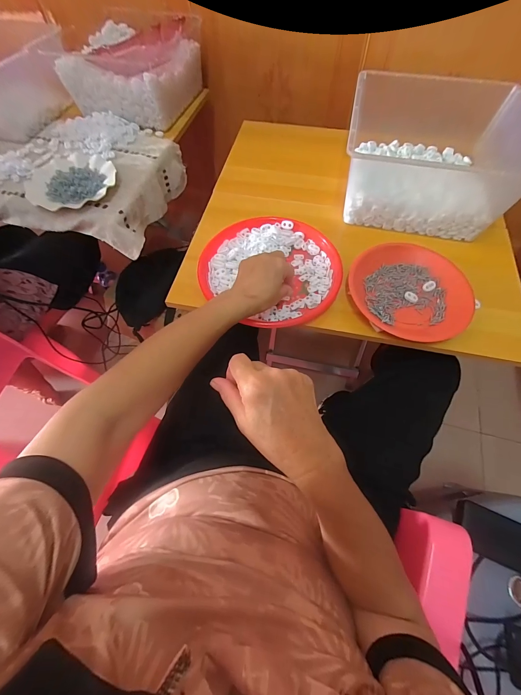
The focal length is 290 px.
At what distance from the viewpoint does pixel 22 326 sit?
2.087 ft

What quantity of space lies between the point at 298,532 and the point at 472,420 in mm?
804

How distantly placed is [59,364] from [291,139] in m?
0.804

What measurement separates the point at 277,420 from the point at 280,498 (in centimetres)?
15.3

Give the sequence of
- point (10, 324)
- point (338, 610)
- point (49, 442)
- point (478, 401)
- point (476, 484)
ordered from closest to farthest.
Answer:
point (49, 442), point (338, 610), point (10, 324), point (476, 484), point (478, 401)

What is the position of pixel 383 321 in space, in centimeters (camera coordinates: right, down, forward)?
(19.4, -4.1, 46.5)

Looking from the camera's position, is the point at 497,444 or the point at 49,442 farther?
the point at 497,444

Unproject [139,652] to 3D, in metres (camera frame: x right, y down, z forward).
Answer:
(-0.078, 0.195, 0.188)

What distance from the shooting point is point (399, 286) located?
494 millimetres

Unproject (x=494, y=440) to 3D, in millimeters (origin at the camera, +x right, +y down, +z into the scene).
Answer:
(678, 268, 851)

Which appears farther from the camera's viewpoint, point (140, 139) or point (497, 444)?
point (497, 444)

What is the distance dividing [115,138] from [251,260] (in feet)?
1.766

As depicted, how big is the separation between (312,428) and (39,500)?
0.674ft

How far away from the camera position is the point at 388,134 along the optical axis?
2.457 feet

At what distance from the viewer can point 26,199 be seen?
58.6 cm

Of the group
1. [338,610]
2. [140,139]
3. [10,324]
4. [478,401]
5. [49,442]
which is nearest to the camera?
[49,442]

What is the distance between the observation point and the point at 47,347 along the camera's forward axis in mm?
711

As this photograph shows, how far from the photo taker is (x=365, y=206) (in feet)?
1.746

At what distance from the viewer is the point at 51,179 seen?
0.614 m

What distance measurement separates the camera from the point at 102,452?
253 mm

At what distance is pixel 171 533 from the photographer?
11.36 inches

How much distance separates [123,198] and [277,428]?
0.602m

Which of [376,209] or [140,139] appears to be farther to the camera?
[140,139]
